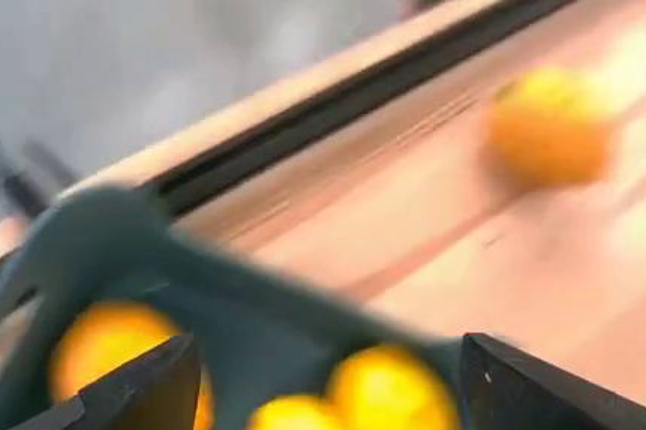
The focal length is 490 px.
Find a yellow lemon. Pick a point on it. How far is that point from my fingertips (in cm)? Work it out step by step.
Where the fingertips would meet: at (337, 358), depth: about 11.0 cm
Yellow lemon: at (550, 129), depth: about 26.1 cm
Ahead = object depth - fingertip depth = 26.1 - 11.0 = 15.1 cm
Right of the fingertips: about 13.0 cm
Down from the fingertips: about -9.7 cm
Straight-line distance = sqrt(ahead^2 + right^2 + down^2) = sqrt(15.1^2 + 13.0^2 + (-9.7)^2) = 22.2 cm
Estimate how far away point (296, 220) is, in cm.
27.4
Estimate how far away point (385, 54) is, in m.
0.293
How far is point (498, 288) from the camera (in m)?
0.281
